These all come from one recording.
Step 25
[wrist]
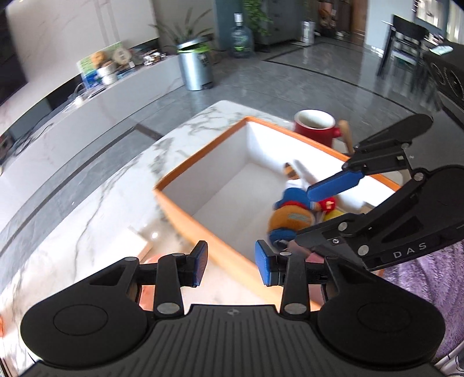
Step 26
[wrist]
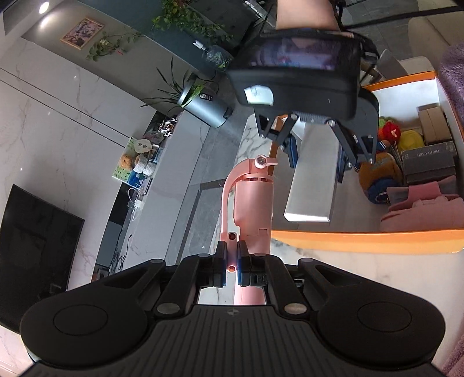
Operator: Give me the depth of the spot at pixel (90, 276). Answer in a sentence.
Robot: The camera depth at the spot at pixel (90, 276) is 1.413 m.
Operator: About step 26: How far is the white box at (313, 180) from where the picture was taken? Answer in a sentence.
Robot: The range from the camera to the white box at (313, 180) is 0.205 m.
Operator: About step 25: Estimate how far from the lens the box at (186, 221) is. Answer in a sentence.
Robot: The box at (186, 221) is at a depth of 0.251 m.
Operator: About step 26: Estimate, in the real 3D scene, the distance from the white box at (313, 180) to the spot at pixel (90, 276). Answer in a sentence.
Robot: The distance of the white box at (313, 180) from the spot at pixel (90, 276) is about 1.873 m.
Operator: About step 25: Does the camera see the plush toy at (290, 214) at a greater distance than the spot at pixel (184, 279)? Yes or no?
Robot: yes
